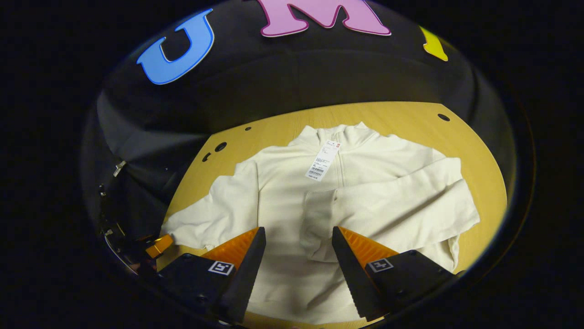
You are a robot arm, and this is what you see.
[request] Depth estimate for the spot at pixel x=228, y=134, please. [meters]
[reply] In camera coordinates, the spot at pixel x=228, y=134 has a depth of 0.549 m.
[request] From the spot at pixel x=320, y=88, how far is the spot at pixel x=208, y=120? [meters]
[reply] Measured in 3D, the distance from the spot at pixel x=320, y=88 to the spot at pixel x=208, y=120 is 0.443 m.
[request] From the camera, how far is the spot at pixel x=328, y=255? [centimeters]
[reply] The spot at pixel x=328, y=255 lies at roughly 16.9 cm from the camera.
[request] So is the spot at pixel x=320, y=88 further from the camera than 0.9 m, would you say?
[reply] No.
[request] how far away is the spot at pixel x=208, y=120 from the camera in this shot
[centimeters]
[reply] The spot at pixel x=208, y=120 appears at a camera distance of 48.5 cm.
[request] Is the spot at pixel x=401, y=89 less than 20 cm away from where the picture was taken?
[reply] No.
